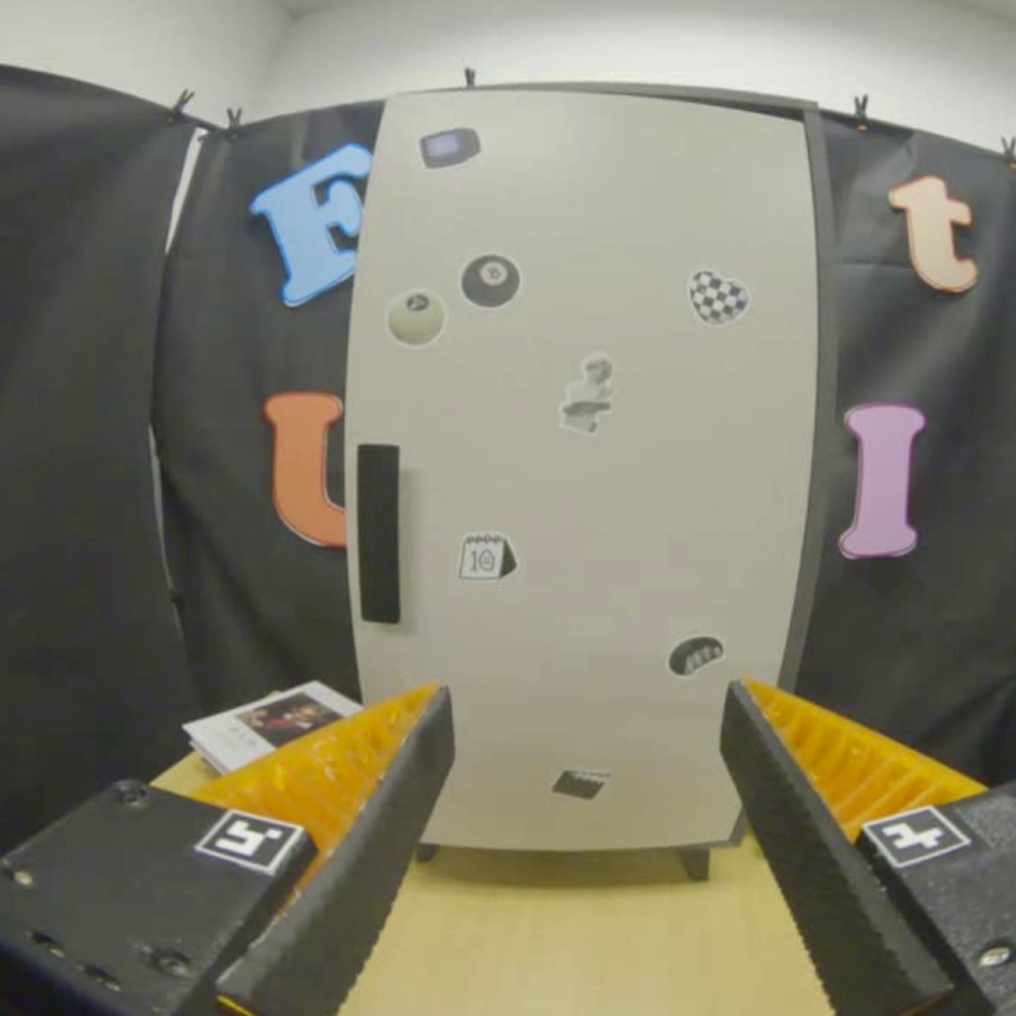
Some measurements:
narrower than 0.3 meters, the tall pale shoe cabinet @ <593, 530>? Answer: No
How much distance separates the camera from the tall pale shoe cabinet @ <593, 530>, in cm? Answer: 45.4 centimeters or so.
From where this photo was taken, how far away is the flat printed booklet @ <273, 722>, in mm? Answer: Close to 706 millimeters.
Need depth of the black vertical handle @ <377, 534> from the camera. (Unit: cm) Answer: Estimated at 44.6 centimeters.
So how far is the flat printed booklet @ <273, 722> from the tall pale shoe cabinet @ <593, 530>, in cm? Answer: The distance is about 62.4 centimeters.
